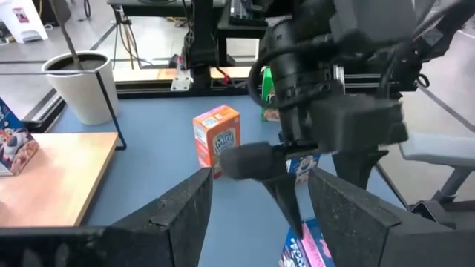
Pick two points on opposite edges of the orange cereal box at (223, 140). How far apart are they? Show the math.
Physical size ≈ 8.1 cm
Opposite edges: (196, 144), (240, 139)
Size in the image = √((240 − 196)² + (144 − 139)²) = 44 px
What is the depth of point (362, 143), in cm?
17.3
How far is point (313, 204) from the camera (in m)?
0.10
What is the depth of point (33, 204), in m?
0.36
